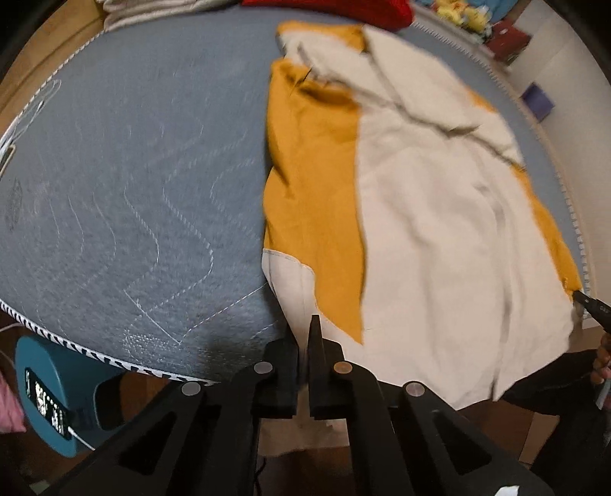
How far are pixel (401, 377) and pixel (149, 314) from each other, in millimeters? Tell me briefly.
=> The estimated distance from pixel (149, 314) to pixel (401, 377) is 257 mm.
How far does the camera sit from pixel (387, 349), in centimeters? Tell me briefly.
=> Pixel (387, 349) appears at a camera distance of 20.9 cm.
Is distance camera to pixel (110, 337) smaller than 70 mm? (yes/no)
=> No.
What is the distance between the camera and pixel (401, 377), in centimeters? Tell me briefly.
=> The camera is separated from pixel (401, 377) by 20.0 cm.
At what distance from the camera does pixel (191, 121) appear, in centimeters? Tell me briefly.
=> The estimated depth of pixel (191, 121) from the camera is 25.6 cm.
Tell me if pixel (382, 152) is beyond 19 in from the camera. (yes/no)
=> No.
